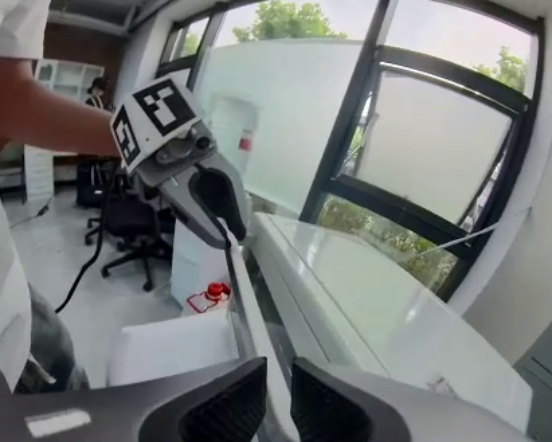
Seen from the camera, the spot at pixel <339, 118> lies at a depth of 42.2 in.
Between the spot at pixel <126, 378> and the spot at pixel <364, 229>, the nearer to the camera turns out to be the spot at pixel <126, 378>.
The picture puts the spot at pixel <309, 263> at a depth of 8.1 in.
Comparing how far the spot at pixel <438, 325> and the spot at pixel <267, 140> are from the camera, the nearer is the spot at pixel <438, 325>.
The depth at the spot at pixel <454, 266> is 32.2 in.
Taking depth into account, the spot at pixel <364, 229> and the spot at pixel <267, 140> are 35.5 in apart.
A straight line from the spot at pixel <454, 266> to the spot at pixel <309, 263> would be 42.3 in long.
